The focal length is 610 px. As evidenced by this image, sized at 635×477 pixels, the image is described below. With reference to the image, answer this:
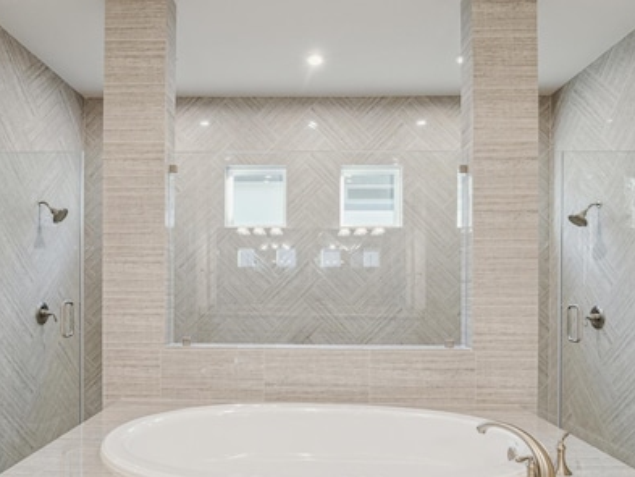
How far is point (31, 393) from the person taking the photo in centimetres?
325

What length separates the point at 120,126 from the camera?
9.74 feet

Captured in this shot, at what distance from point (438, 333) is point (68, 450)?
69.9 inches

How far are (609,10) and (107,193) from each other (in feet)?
9.23

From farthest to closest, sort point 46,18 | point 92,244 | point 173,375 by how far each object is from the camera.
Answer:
1. point 92,244
2. point 46,18
3. point 173,375

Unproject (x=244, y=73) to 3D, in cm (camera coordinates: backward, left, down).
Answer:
(-433, 51, -114)

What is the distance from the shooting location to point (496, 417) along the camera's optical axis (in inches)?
102

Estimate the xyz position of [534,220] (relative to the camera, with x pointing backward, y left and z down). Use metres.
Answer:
(-2.97, -1.02, -0.08)

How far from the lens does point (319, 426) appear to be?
8.37 ft

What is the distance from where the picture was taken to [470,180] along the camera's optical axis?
3.00 m

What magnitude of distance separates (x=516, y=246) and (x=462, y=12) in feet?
4.06

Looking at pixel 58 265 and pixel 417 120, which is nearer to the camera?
pixel 58 265

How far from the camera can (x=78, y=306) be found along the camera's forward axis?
3404 mm

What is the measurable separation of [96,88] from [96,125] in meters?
0.35

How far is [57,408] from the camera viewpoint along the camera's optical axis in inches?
128

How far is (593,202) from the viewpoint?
134 inches

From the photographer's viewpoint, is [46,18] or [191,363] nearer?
[191,363]

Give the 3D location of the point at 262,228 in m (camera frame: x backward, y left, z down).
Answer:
(-3.11, 0.28, -0.05)

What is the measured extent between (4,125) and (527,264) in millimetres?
3033

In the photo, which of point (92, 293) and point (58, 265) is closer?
point (58, 265)

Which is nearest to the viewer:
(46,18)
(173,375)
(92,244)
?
(173,375)

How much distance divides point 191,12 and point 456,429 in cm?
251

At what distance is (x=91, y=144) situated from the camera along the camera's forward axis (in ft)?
16.2
